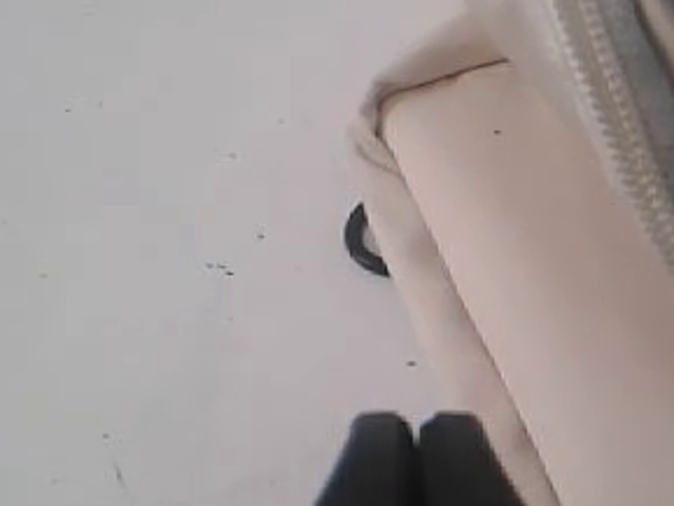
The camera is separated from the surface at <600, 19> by 13.2 cm.
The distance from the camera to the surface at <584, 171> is 31.5 cm.
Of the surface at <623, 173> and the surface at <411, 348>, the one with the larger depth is the surface at <411, 348>.
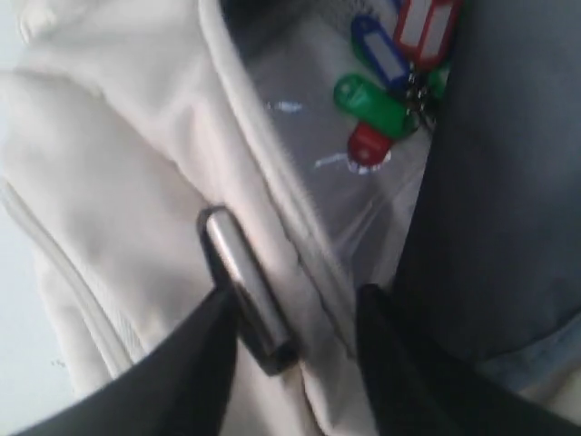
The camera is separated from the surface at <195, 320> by 9.6 cm.
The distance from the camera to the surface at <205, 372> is 8.6 cm.
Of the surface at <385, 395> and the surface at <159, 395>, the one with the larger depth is the surface at <385, 395>.
